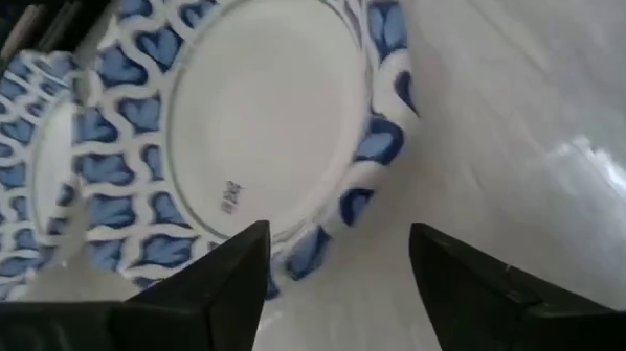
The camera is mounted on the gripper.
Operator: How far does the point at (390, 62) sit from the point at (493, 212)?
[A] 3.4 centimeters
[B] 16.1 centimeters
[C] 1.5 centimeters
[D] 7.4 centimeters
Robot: D
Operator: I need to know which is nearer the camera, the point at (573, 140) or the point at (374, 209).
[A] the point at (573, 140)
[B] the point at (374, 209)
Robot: A
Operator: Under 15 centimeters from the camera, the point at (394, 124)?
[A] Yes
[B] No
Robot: A
